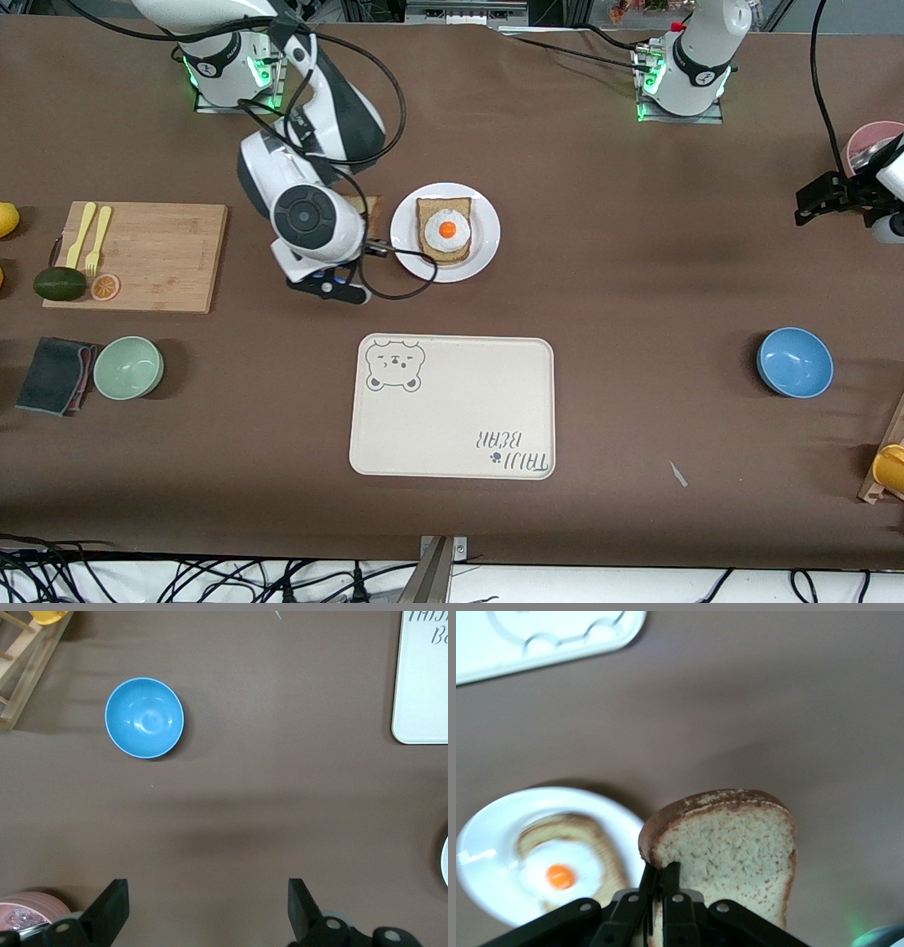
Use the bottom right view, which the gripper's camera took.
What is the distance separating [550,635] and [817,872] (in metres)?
0.435

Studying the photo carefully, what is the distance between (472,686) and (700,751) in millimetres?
229

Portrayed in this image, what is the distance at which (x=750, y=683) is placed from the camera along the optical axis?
271mm

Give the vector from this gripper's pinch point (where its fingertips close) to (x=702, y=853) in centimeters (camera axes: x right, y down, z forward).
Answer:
(2.3, -1.6, -0.1)

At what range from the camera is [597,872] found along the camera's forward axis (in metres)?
0.325

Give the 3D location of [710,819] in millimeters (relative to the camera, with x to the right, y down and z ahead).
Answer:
(17, 23, 159)

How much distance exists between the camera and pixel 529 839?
0.998 feet

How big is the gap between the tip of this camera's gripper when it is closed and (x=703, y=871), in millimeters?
25

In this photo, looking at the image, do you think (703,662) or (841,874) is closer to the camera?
(703,662)

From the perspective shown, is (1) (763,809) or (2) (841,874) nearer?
(1) (763,809)

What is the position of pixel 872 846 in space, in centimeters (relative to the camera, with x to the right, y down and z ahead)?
(26.7, 9.2, 37.6)

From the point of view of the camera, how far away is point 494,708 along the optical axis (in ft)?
0.858

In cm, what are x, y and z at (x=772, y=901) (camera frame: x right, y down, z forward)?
(6.4, 8.6, 19.0)

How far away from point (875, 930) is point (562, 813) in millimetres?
539

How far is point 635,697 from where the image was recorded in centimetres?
26.8

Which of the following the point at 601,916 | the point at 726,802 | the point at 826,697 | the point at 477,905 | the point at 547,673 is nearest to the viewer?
the point at 601,916

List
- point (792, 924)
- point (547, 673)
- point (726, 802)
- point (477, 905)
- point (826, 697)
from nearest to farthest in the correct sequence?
point (726, 802) < point (547, 673) < point (826, 697) < point (477, 905) < point (792, 924)

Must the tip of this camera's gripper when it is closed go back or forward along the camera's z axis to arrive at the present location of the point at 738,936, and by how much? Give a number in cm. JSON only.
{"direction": "back", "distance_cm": 6.8}

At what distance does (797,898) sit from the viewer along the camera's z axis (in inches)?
16.19

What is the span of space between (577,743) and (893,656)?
334mm

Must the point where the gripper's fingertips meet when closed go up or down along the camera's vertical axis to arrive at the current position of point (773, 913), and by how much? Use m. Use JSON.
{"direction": "down", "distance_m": 0.037}

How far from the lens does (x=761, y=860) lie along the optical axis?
176mm

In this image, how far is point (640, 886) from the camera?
0.129m

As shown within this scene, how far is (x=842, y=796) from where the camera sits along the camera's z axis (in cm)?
33.8

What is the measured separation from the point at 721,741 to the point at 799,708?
0.291 feet

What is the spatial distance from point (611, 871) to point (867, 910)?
0.413m
